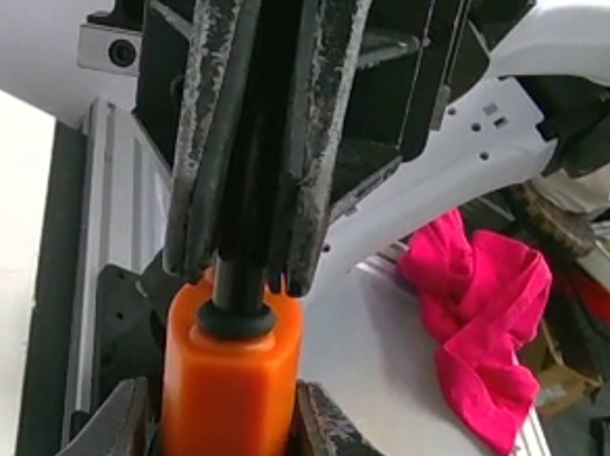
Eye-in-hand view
Of the two, point [90, 3] and point [271, 317], the one nearest the camera is point [271, 317].
In camera coordinates, point [128, 194] has a depth of 705 mm.
The nearer to the camera, of point [538, 209] and point [103, 305], is point [103, 305].
Point [82, 123] appears at a camera distance of 773 mm.
